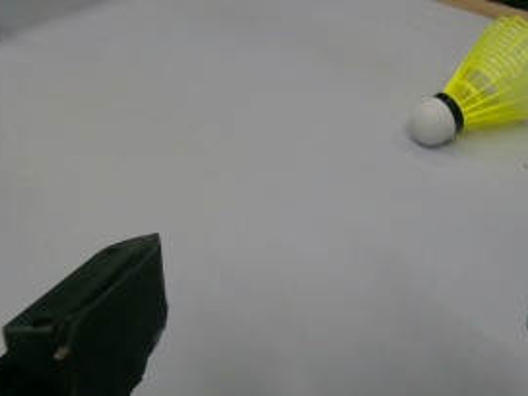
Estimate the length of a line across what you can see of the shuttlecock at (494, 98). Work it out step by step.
Physical size: about 4.8 cm
Edge pixels: (458, 67), (518, 119)
Size in the image = sqrt((518 - 458)^2 + (119 - 67)^2) = 79 px
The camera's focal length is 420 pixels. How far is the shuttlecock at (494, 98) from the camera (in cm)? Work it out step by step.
Distance from the camera = focal length * physical size / size in the image = 420 * 4.8 / 79 = 25.5 cm
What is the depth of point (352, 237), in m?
0.209
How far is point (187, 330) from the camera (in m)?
0.176
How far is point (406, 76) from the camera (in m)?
0.310
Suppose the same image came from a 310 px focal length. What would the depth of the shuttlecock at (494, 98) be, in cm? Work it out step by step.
Distance from the camera = focal length * physical size / size in the image = 310 * 4.8 / 79 = 18.8 cm
